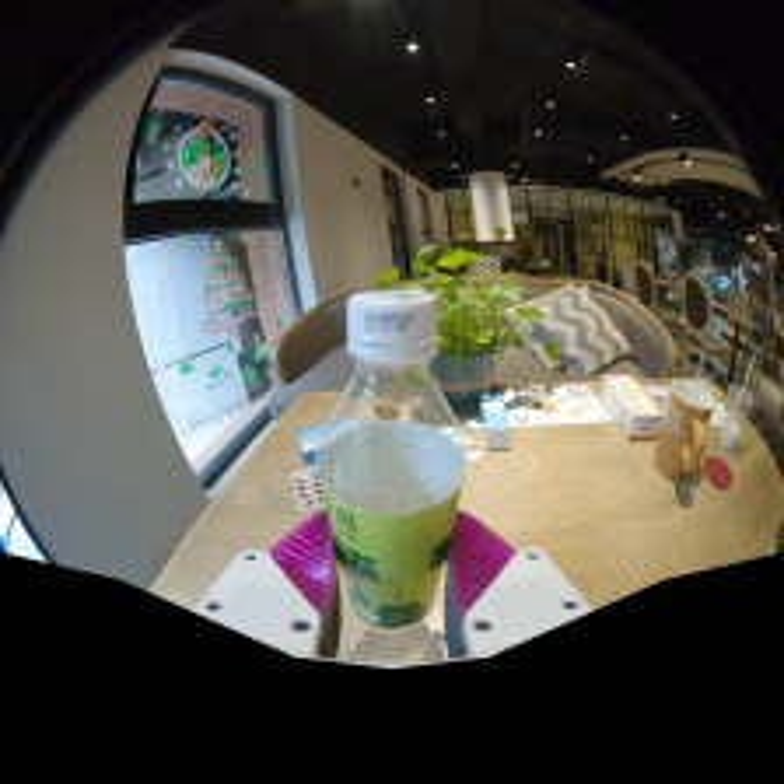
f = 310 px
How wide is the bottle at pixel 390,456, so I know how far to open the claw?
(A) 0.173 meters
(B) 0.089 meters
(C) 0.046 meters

(C) 0.046 meters

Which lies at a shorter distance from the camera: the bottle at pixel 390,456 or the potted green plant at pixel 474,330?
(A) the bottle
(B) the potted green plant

(A) the bottle

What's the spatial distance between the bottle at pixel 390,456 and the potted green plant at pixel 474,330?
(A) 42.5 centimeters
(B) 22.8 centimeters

(A) 42.5 centimeters

